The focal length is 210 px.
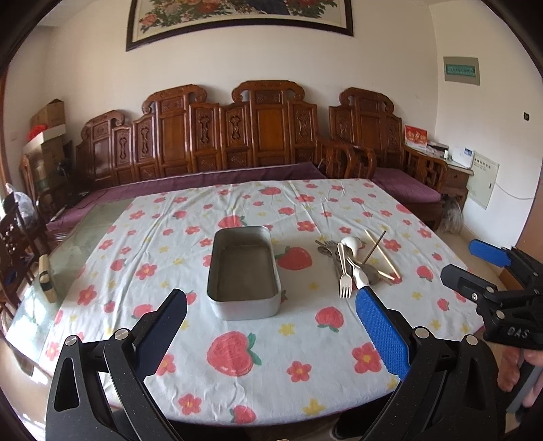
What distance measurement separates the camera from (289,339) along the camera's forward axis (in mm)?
299

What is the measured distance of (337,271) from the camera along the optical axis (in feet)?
1.382

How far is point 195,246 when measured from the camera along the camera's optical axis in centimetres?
50.0

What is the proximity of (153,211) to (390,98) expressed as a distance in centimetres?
190.4

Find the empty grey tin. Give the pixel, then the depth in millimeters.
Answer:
(243, 271), 428 millimeters

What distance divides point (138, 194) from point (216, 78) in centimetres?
97.1

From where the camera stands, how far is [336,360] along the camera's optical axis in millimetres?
261

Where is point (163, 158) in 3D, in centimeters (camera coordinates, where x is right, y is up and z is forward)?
(-79.4, 53.4, 132.6)

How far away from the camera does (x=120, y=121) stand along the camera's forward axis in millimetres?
1155

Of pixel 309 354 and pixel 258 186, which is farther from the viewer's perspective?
pixel 258 186

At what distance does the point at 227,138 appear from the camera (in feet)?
4.389

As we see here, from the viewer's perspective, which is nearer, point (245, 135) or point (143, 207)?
point (143, 207)

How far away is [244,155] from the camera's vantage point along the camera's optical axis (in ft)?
4.563

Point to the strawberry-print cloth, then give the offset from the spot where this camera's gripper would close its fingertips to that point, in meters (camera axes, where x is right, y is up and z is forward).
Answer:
(237,383), offset (-0.047, -0.180, 0.104)

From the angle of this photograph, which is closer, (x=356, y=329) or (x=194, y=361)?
(x=194, y=361)

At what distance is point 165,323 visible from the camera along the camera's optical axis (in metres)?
0.084

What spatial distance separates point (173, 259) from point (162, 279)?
69mm

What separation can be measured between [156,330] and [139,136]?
5.529 ft

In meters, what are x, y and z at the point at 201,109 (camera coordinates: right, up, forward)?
(-0.494, 0.861, 1.238)
